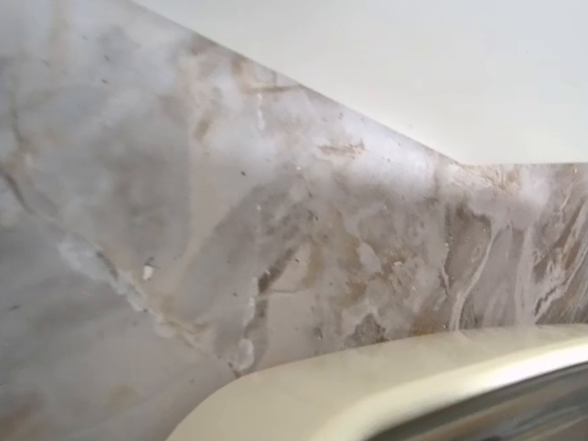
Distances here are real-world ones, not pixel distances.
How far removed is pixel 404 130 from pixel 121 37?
8.7 cm

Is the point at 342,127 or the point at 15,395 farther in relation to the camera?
the point at 342,127

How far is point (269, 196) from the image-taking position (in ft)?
0.423

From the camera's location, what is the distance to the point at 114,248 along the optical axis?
0.349 feet

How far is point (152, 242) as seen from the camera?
11.1 centimetres

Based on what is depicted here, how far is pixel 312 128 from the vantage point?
0.136 m

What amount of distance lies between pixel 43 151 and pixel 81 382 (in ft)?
0.154

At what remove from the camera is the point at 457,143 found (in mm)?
154

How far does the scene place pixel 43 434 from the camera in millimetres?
99

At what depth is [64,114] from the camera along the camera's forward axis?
101mm

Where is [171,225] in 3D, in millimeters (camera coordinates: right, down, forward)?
(-29, 2, 114)

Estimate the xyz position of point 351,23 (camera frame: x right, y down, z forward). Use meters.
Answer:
(0.012, -0.038, 0.096)

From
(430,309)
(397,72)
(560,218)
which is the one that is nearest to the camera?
(397,72)

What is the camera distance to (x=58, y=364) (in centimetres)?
10.1

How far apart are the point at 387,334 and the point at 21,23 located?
0.425ft

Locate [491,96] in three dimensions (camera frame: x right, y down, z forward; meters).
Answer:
(0.050, -0.029, 0.112)

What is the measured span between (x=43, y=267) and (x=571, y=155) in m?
0.146

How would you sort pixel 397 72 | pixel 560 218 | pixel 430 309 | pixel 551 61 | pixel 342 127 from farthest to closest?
pixel 560 218 > pixel 430 309 > pixel 342 127 > pixel 397 72 > pixel 551 61

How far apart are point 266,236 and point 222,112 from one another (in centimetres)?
3.3

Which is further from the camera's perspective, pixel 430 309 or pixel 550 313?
pixel 550 313

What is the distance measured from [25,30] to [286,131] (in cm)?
6.2

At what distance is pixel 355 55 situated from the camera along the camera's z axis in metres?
0.109

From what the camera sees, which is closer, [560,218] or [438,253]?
[438,253]
